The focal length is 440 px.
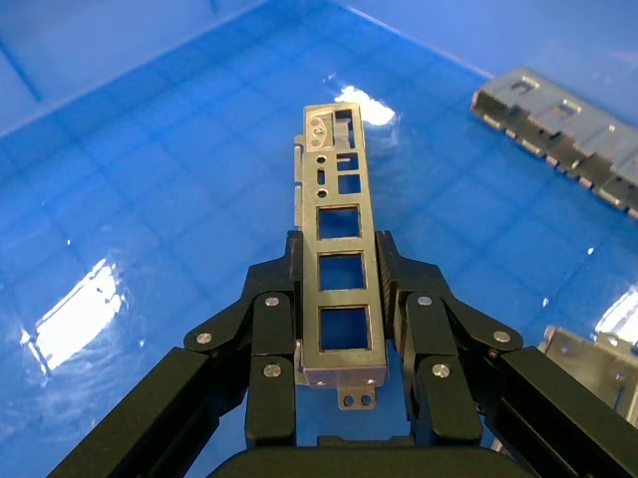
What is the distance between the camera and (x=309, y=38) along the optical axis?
0.275 m

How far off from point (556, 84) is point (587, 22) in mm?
32

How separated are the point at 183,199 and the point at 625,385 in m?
0.184

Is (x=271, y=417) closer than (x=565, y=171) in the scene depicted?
Yes

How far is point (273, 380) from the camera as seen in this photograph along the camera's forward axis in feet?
0.301

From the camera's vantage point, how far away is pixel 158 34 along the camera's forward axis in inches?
10.38

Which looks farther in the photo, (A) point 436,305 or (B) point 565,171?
(B) point 565,171

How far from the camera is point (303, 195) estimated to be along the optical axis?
0.587ft

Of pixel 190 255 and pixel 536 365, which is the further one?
pixel 190 255

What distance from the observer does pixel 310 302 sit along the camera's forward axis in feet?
0.493

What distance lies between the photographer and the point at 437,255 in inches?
7.21

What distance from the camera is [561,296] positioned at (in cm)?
16.9

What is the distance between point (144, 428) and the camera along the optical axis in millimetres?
81

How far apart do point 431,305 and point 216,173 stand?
0.443 feet

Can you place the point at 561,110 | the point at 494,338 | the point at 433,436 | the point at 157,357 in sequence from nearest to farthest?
the point at 433,436 < the point at 494,338 < the point at 157,357 < the point at 561,110

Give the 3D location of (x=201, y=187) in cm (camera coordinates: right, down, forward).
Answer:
(-5.7, -2.5, 20.9)

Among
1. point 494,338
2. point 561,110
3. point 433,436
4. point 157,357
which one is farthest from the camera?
point 561,110

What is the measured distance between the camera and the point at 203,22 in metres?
0.281

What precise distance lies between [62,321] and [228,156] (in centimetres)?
10.6

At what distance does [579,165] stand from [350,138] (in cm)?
10.4

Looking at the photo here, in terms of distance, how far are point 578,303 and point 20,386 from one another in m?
0.213

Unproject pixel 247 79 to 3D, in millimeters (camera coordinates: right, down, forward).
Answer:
(-42, -94, 255)

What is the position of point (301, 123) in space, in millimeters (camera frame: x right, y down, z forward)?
(-9, -61, 232)
